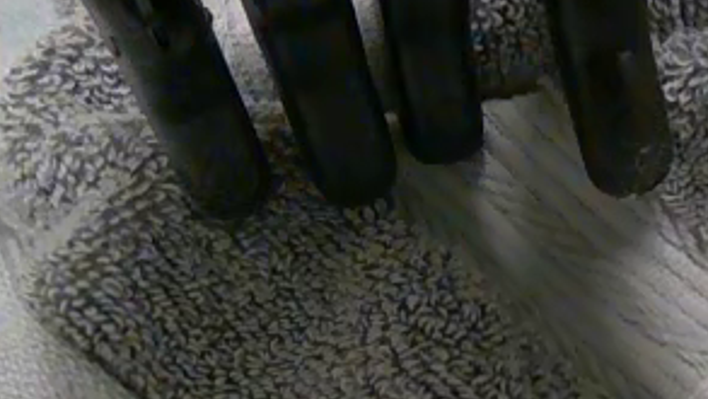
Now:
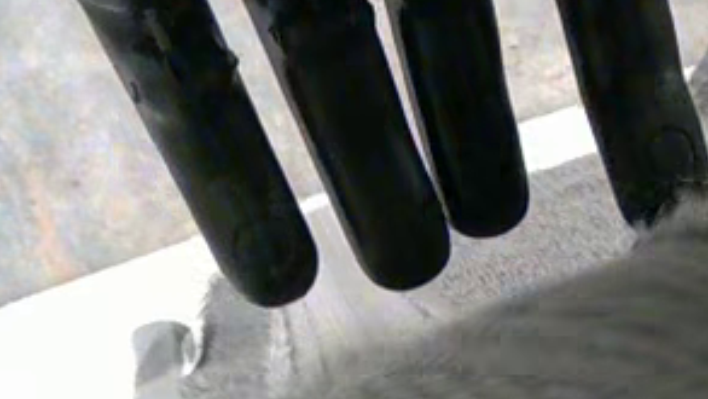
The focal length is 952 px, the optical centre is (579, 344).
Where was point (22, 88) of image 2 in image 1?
out of view
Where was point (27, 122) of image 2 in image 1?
out of view
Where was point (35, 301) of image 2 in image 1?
out of view
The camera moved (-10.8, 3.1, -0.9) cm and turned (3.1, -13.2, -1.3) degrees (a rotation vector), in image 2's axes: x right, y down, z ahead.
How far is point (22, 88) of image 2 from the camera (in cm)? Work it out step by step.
Match in image 1: out of view, so can't triangulate
Estimated depth ≈ 56.6 cm
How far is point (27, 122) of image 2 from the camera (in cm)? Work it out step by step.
Match in image 1: out of view, so can't triangulate
Estimated depth ≈ 57.3 cm
